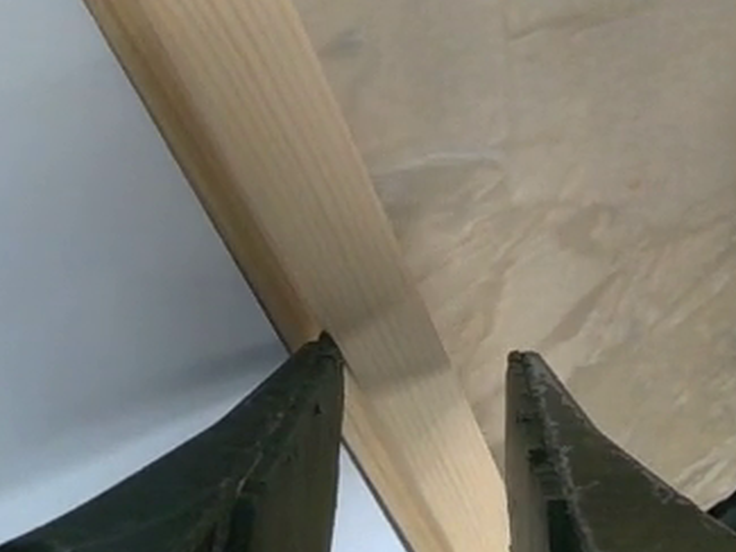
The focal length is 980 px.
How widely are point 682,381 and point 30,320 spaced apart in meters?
0.154

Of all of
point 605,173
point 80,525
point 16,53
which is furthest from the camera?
point 605,173

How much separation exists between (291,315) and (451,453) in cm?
4.9

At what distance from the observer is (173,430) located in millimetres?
163

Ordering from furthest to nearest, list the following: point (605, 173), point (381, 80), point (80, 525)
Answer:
point (605, 173)
point (381, 80)
point (80, 525)

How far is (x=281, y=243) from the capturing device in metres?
0.144

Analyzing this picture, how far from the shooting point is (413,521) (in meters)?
0.196

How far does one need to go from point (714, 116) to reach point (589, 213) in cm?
3.3

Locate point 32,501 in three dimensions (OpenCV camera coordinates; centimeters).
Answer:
(-5.1, 3.4, 15.8)

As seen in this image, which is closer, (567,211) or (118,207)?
(118,207)

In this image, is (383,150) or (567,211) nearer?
(383,150)

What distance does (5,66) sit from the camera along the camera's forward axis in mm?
120

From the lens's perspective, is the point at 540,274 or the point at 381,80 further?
the point at 540,274

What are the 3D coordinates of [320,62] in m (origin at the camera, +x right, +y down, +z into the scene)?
(-0.006, -0.030, 0.138)

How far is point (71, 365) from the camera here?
147 millimetres

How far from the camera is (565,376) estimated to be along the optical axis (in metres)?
0.207

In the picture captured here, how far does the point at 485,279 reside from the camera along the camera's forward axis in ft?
0.585

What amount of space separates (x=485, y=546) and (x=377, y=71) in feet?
0.362

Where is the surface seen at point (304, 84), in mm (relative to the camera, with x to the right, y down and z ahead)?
(-8, -26, 132)

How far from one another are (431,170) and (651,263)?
0.218ft

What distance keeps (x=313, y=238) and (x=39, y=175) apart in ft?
0.127

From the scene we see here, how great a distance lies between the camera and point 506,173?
16.6 cm

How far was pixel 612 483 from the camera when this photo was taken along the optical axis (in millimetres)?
91
